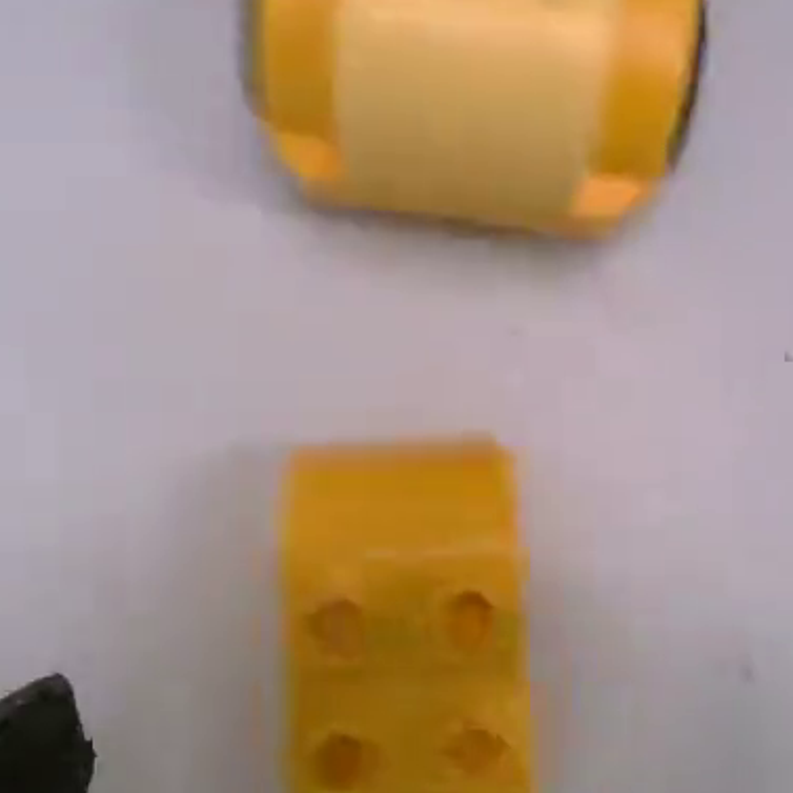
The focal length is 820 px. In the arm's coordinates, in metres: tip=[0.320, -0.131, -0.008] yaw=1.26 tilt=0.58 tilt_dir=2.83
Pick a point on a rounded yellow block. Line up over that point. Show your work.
Rounded yellow block: pixel (459, 64)
Where the gripper would land: (484, 707)
Offset right in the picture ≈ -0.002 m
Offset up in the picture ≈ 0.076 m
Picture right, in the arm's axes = (cos(yaw), sin(yaw)) = (cos(1.26), sin(1.26)) = (0.306, 0.952)
Picture up, in the arm's axes = (-sin(yaw), cos(yaw)) = (-0.952, 0.306)
Move = offset right · picture right + offset up · picture up = -0.002 · (0.306, 0.952) + 0.076 · (-0.952, 0.306) = (-0.073, 0.021) m
Target = tip + move = (0.320, -0.131) + (-0.073, 0.021) = (0.247, -0.110) m
Length of the move = √((-0.073)² + 0.021²) = 0.076 m
Lined up before the move (within 0.02 m)? 0.076 ≥ 0.02, so no
